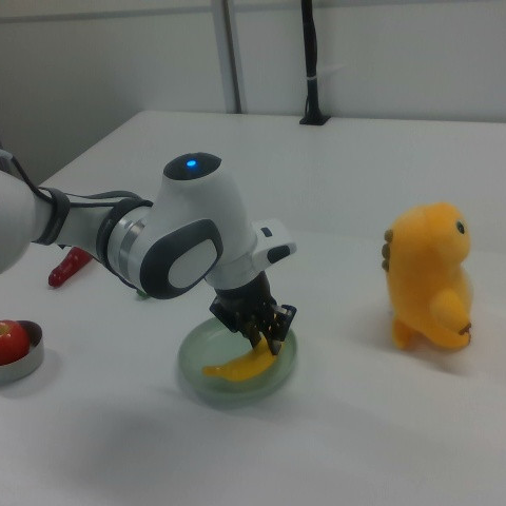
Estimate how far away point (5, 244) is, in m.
0.580
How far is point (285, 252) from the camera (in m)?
0.840
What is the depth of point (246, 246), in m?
0.807
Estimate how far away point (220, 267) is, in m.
0.809
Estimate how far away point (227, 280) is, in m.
0.826
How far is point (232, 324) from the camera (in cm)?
96.0
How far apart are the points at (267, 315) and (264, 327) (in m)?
0.025
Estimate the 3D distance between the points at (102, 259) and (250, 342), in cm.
29.2
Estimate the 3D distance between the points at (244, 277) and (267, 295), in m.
0.069
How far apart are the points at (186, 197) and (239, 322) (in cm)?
26.7
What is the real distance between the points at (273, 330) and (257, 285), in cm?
11.2
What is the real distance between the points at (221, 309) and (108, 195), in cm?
25.3
